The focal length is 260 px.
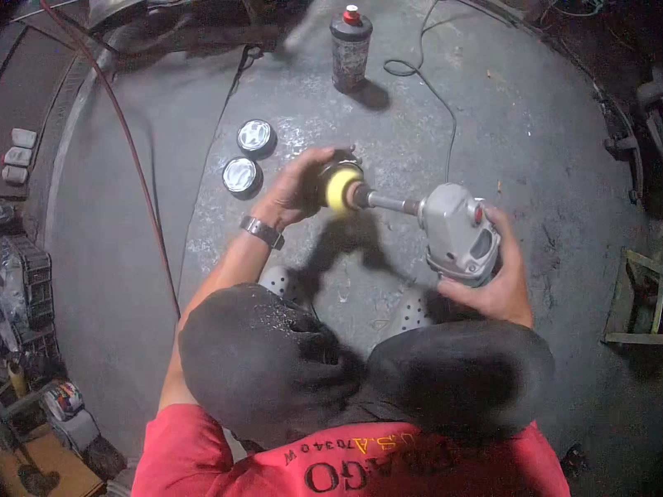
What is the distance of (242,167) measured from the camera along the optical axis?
55.3cm

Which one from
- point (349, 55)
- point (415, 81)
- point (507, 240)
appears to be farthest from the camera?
point (415, 81)

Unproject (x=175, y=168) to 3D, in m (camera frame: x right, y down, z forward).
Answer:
(-0.432, -0.231, 0.595)

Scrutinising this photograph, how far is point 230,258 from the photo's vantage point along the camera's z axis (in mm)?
328

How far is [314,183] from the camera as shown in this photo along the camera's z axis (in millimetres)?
364

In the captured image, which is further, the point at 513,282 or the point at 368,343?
the point at 368,343

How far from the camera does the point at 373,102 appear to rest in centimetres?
57.5

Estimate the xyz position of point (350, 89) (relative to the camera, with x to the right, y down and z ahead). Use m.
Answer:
(0.052, -0.401, 0.555)

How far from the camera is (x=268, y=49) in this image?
1.877 ft

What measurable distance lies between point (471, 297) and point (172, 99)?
0.879 metres

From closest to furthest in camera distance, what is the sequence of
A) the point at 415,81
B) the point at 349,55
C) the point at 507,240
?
1. the point at 507,240
2. the point at 349,55
3. the point at 415,81

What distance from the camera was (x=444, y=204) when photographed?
0.217 metres

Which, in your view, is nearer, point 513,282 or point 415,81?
point 513,282

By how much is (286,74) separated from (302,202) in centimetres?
46.8

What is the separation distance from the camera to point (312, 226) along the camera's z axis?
60.5 cm

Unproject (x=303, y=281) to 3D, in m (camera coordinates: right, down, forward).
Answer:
(-0.066, 0.079, 0.598)

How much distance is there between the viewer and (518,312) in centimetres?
22.9

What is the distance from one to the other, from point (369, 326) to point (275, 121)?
0.574m

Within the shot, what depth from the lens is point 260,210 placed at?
353 mm

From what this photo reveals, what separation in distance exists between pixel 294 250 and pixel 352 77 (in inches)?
17.48

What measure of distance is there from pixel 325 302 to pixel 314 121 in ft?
1.490

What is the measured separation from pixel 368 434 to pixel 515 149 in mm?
790
